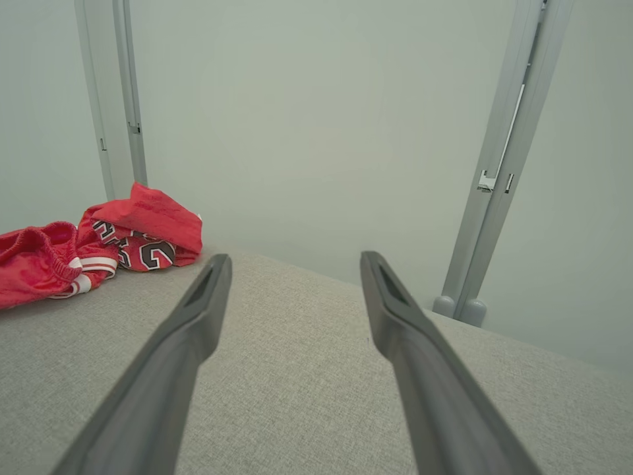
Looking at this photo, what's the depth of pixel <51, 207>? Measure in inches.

Estimated at 30.9in.

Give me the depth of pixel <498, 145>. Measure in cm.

It's about 56.1cm away.

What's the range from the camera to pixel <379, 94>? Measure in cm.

61.4cm from the camera.

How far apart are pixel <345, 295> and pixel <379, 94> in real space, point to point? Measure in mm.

Looks like 400mm.

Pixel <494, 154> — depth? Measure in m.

Approximately 0.568m.

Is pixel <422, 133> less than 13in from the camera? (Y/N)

N

